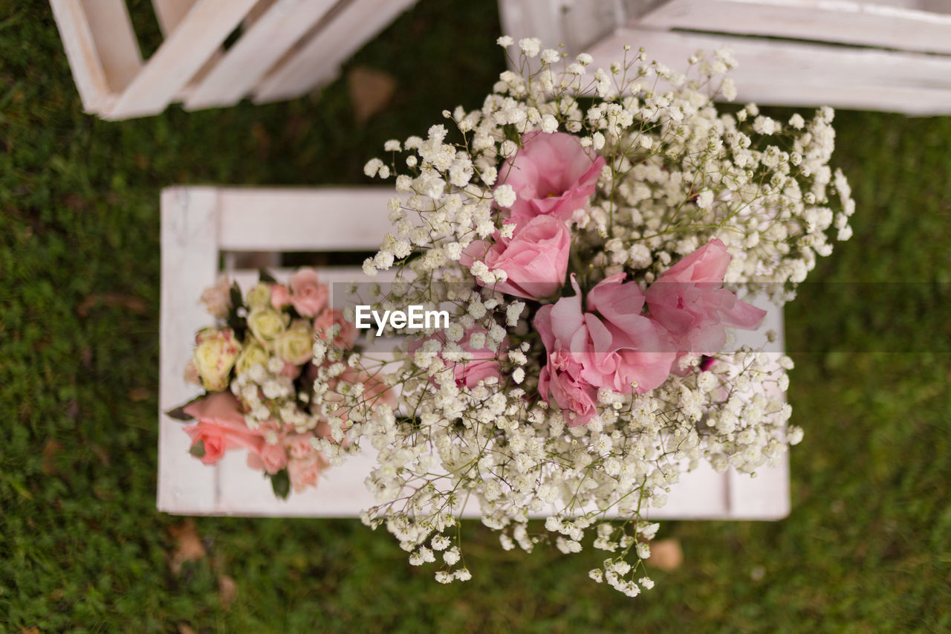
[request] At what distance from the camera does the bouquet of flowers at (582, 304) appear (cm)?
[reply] 50
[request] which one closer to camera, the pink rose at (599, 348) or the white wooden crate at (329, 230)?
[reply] pink rose
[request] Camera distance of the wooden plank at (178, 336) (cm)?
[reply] 68
